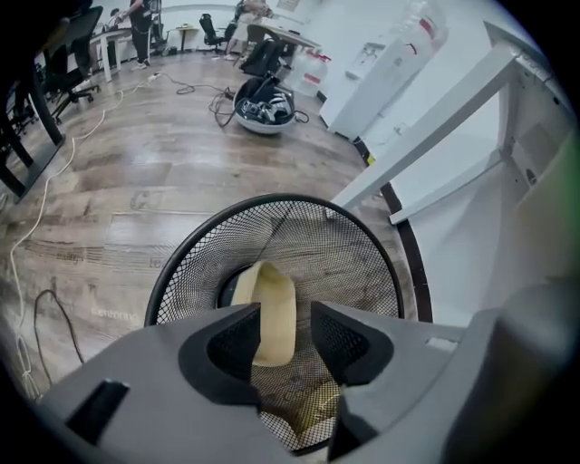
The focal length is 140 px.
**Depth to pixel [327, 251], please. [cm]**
Around 46.1 cm.

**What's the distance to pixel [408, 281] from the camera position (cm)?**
Around 59.4 cm.

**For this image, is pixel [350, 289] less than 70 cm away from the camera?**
Yep.

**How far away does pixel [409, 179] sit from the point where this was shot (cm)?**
Around 63.5 cm.

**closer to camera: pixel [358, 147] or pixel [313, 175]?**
Pixel [313, 175].

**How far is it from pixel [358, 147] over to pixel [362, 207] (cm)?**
Around 66.9 cm.

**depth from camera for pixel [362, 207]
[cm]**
Around 63.6 cm.

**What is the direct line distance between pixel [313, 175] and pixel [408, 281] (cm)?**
Around 75.8 cm.

